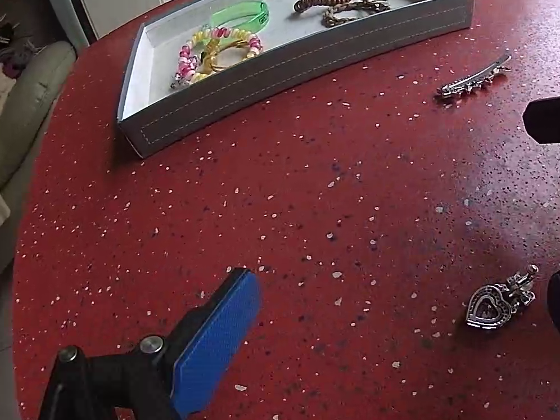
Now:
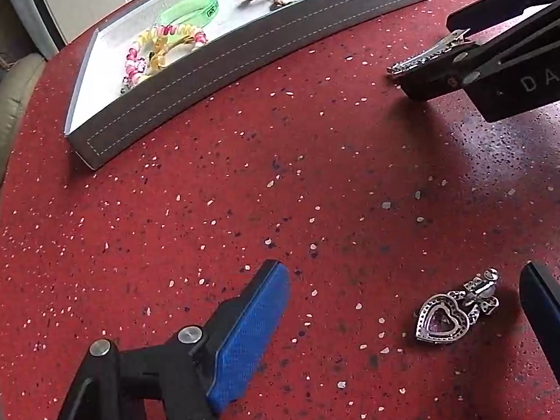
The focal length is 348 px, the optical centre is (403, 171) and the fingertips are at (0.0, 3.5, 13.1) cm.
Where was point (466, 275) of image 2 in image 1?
[508, 272]
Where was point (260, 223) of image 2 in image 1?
[322, 218]
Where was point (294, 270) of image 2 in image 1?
[354, 261]
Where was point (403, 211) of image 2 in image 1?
[454, 215]
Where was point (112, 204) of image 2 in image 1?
[163, 192]
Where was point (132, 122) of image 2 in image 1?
[187, 116]
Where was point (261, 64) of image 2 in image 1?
[317, 75]
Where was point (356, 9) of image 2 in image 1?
[406, 32]
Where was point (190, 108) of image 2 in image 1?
[246, 109]
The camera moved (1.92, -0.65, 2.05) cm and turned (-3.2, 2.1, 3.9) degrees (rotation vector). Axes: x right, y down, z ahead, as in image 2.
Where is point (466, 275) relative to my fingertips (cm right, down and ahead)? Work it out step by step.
Same point in image 1: (508, 272)
Lens distortion: too large to triangulate
Estimated depth ≈ 12.8 cm
Right of the camera ≈ 2.4 cm
Down from the camera ≈ 4.0 cm
Offset = (right, down, depth) - fingertips = (2.4, 4.0, 12.8) - (0.0, 3.5, 13.1) = (2.4, 0.5, -0.3) cm
If I closed now, would that point be between the fingertips? maybe
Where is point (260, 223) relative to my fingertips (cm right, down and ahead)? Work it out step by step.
Same point in image 1: (322, 218)
Lens distortion: too large to triangulate
Estimated depth ≈ 14.4 cm
Right of the camera ≈ -6.4 cm
Down from the camera ≈ 2.3 cm
Offset = (right, down, depth) - fingertips = (-6.4, 2.3, 14.4) - (0.0, 3.5, 13.1) = (-6.4, -1.2, 1.3) cm
If I closed now, would that point be between the fingertips? no
